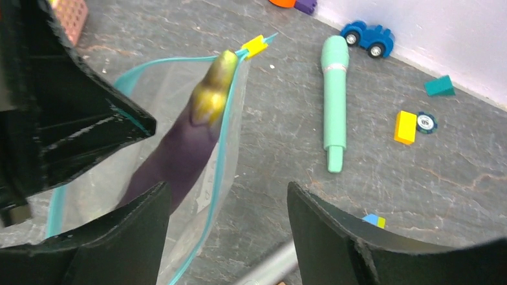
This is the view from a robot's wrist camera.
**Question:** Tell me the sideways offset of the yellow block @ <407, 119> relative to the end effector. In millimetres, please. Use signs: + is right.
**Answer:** 280

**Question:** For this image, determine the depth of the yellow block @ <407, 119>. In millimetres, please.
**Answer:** 441

